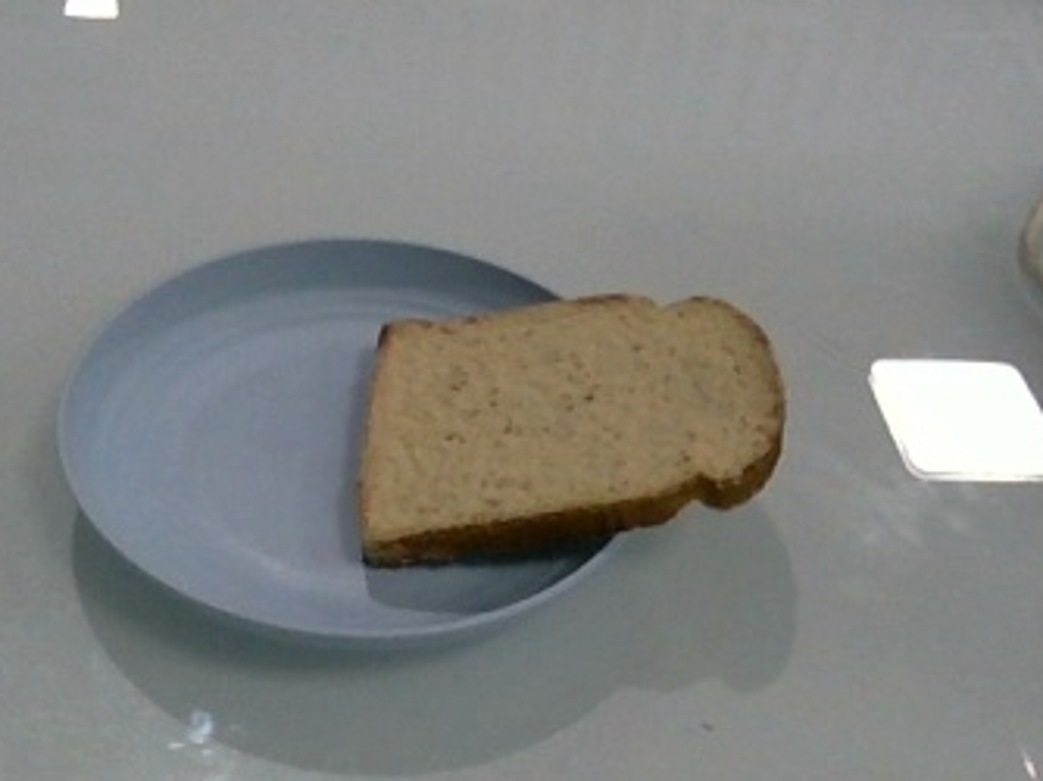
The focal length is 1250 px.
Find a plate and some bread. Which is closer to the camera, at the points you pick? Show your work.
Plate: pixel (217, 401), depth: about 45.1 cm
Bread: pixel (557, 423), depth: about 40.4 cm
Comparison: 40.4 < 45.1
Closer to the camera: bread
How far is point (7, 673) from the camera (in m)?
0.365
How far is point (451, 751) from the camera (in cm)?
35.8
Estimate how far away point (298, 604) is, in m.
0.388
